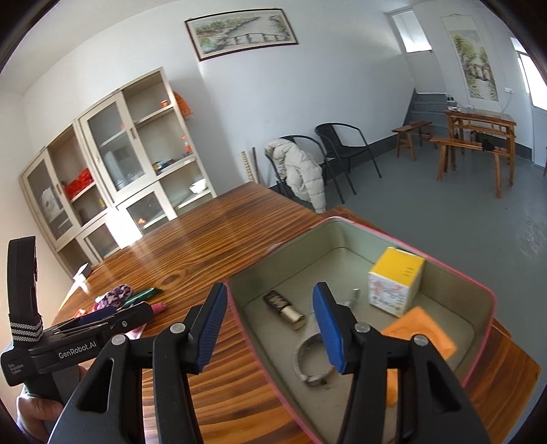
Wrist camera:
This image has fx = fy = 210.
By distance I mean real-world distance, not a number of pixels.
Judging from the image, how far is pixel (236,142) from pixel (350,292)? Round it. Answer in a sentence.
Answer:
distance from pixel (236,142) to pixel (350,292) is roughly 208 cm
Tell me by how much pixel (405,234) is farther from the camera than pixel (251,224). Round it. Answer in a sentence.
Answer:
Pixel (405,234) sits deeper in the scene than pixel (251,224), by 85 cm.
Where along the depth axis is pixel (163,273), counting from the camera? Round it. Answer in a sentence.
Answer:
As far as I can tell, pixel (163,273) is 45 cm from the camera.
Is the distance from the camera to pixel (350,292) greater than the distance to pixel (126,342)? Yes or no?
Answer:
Yes
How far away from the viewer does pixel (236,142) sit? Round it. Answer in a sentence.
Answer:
Pixel (236,142) appears at a camera distance of 200 cm.
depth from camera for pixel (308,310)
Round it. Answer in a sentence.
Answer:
Pixel (308,310) sits 24 cm from the camera.
